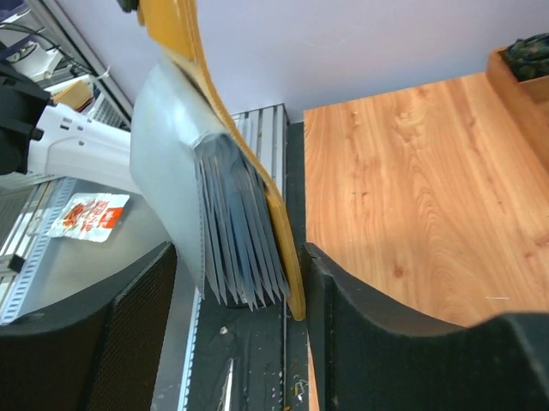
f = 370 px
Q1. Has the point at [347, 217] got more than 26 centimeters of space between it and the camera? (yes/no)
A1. Yes

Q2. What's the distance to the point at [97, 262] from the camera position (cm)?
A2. The camera is 61.3 centimeters from the point at [97, 262].

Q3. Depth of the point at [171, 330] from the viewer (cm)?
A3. I'd estimate 50.2 centimeters.

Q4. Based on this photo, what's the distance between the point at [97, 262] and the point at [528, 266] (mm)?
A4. About 616 millimeters.

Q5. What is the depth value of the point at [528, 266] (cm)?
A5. Close to 42.6 centimeters.

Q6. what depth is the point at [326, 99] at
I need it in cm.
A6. It's about 71.0 centimeters away.

